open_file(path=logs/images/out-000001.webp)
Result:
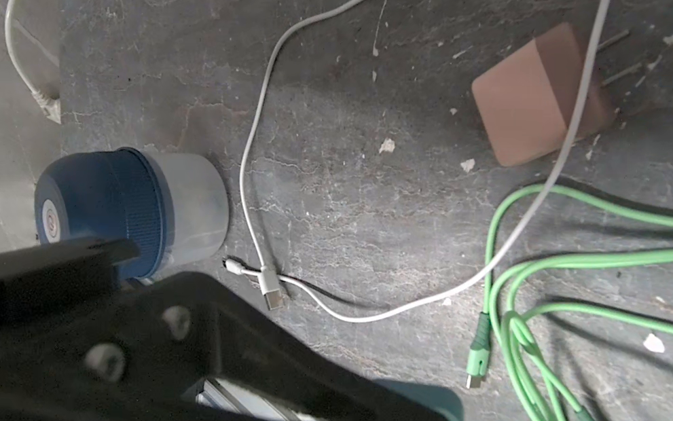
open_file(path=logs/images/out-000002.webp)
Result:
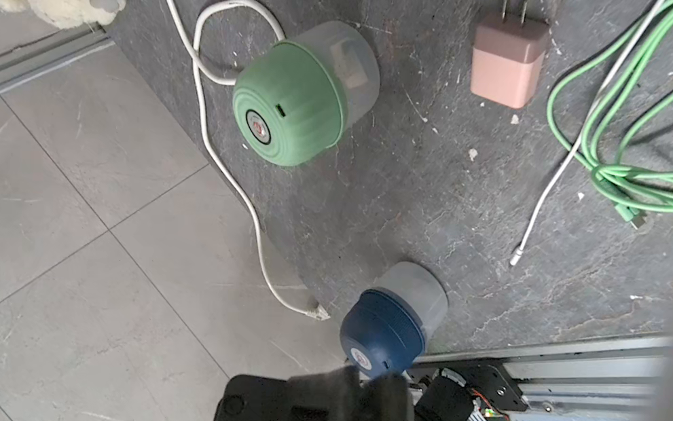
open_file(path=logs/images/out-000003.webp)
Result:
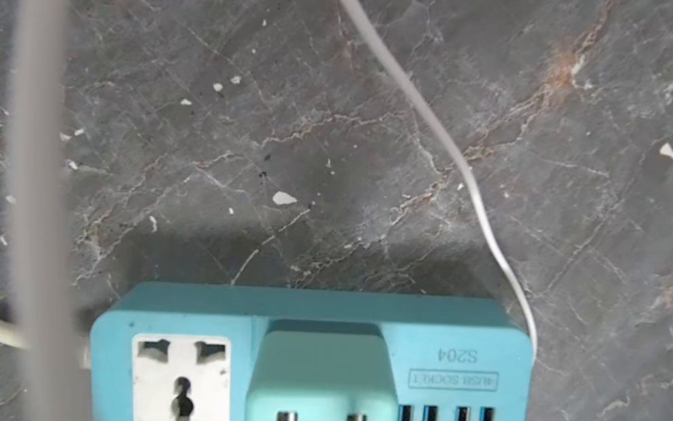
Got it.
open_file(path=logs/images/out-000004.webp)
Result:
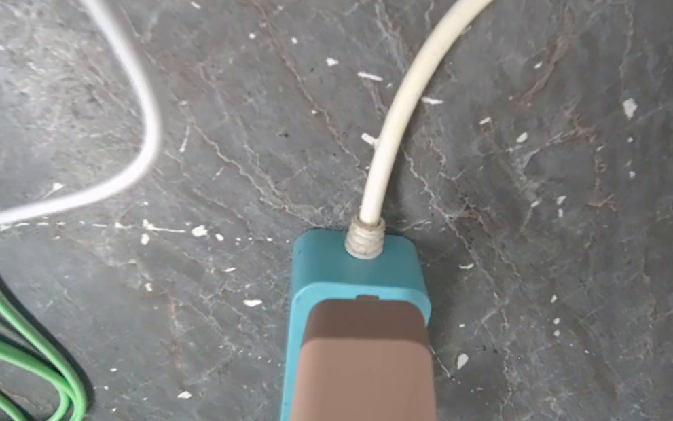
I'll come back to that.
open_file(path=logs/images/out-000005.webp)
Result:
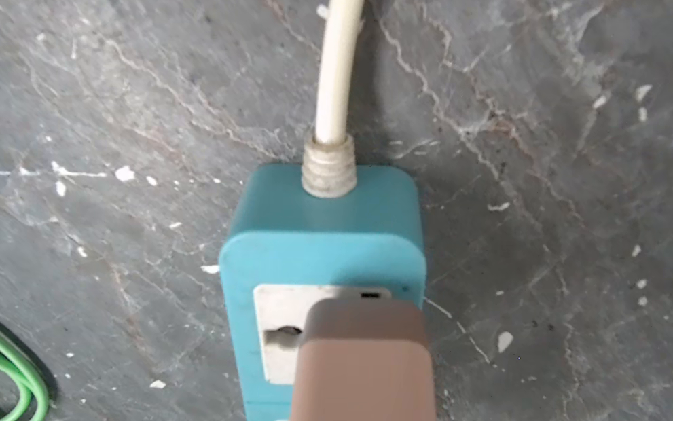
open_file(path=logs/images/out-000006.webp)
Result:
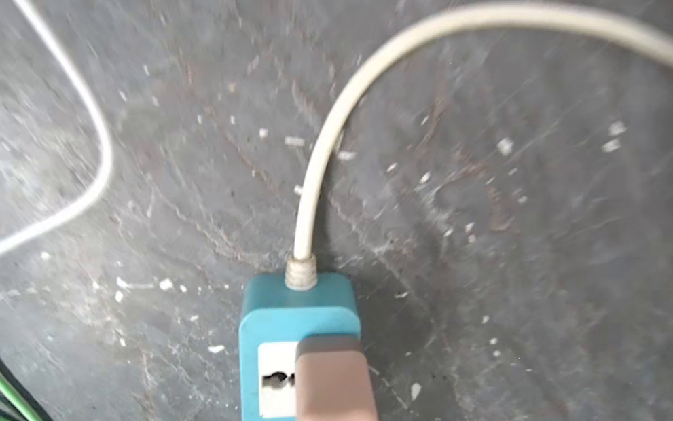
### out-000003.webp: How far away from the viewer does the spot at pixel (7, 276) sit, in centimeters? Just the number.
19.0

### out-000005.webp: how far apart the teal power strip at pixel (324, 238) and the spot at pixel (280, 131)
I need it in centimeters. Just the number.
3.5

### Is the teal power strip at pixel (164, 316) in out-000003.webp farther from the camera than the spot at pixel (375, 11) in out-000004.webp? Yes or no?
yes

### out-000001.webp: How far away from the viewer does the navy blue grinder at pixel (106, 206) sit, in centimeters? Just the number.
31.6

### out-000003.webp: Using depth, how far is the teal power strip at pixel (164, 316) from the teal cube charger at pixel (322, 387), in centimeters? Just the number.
7.0

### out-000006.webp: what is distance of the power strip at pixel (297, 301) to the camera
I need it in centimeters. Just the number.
18.3

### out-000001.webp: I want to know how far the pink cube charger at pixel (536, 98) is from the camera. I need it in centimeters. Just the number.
18.5

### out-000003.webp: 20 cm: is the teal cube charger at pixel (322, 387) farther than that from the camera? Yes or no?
no

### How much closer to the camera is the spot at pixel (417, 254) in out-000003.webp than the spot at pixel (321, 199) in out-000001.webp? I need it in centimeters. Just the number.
12.0

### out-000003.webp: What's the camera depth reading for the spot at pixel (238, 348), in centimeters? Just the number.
16.3

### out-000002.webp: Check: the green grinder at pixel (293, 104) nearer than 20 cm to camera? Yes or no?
no

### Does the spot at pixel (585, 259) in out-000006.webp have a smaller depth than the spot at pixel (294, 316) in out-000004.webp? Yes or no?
no

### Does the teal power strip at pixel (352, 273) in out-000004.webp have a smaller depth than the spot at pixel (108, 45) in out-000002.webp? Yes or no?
yes

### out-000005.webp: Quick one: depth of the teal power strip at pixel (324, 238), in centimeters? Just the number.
10.1

